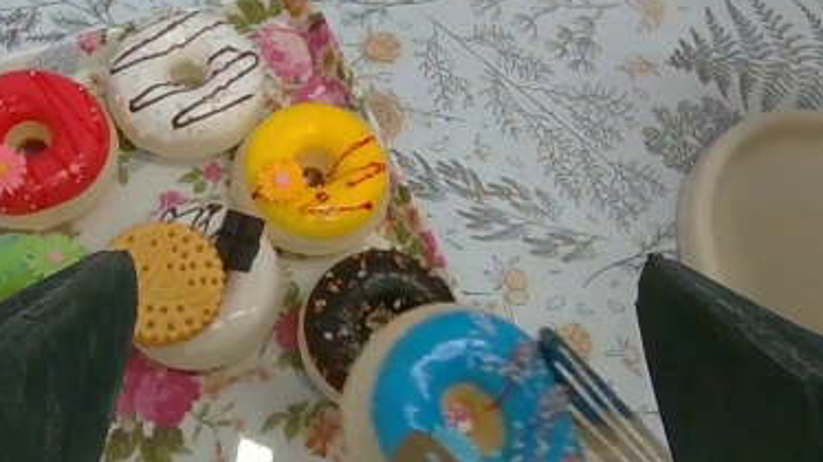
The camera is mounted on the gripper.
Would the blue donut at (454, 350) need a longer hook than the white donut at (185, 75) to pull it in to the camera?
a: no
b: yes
a: no
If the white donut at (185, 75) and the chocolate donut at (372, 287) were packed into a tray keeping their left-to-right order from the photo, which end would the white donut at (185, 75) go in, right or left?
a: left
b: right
a: left
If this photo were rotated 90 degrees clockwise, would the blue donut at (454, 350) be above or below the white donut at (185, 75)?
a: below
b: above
a: below
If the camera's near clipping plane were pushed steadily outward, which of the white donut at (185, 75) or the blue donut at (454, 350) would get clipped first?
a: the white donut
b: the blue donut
b: the blue donut
